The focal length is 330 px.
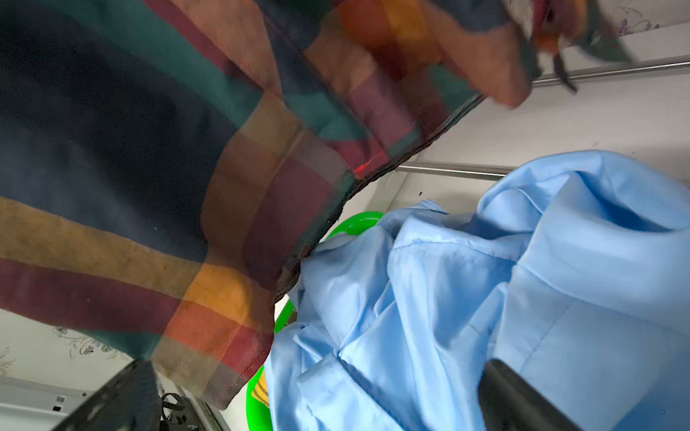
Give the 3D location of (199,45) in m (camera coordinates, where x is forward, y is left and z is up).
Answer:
(0.159, 0.077, 0.084)

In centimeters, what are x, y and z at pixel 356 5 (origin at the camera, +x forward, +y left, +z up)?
(19.6, -0.6, 12.2)

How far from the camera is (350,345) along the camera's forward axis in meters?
0.23

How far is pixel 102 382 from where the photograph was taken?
0.67m

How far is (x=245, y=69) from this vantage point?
169 millimetres

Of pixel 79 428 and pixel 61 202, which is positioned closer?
pixel 79 428

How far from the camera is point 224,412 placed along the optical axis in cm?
50.5

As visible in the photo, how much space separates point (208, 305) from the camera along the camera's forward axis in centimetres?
20.7

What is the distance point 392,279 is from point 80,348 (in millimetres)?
735

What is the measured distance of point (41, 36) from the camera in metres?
0.13

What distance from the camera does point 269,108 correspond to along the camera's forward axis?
197 millimetres

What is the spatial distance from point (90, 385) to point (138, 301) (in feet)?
2.23

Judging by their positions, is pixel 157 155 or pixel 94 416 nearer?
pixel 94 416

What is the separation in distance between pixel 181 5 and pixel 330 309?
0.21 meters

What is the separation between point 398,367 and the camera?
220 millimetres

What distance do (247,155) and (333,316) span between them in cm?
13.4

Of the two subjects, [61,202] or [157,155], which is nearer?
[61,202]
